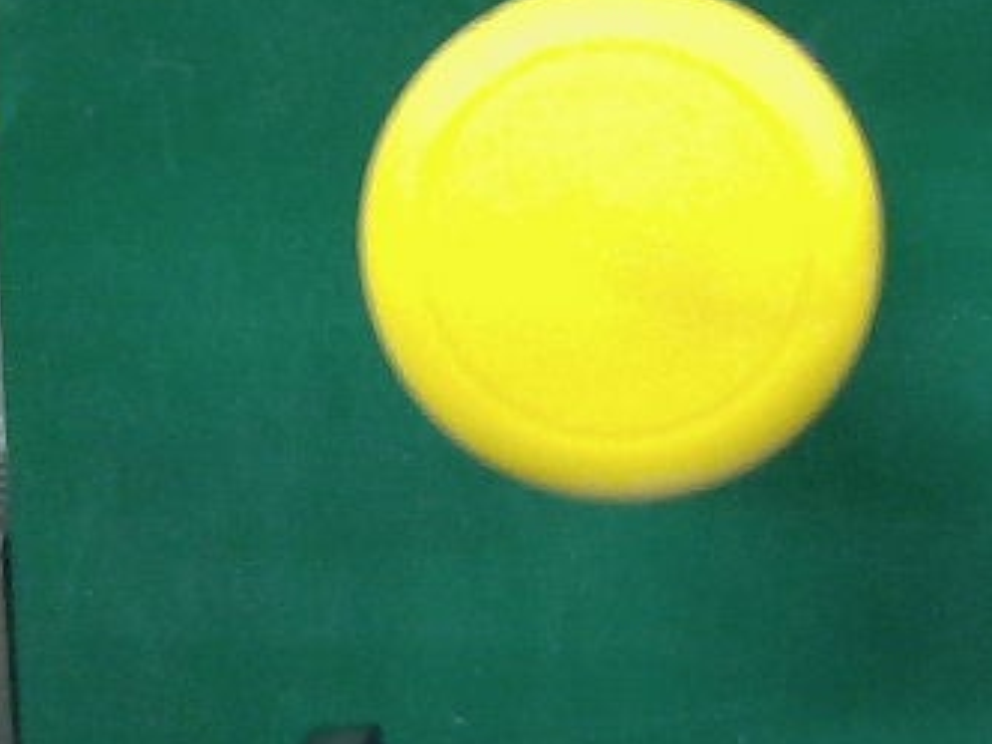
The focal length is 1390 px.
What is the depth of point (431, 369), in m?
0.133
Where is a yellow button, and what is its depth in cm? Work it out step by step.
Pixel: (620, 216)
Edges: (360, 239), (879, 239)
Size in pixels = 879 - 360 = 519 px
Physical size: about 5.2 cm
Distance = focal length * physical size / size in pixels = 1390 * 5.2 / 519 = 13.9 cm
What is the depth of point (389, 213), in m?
0.136
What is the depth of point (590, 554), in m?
0.177
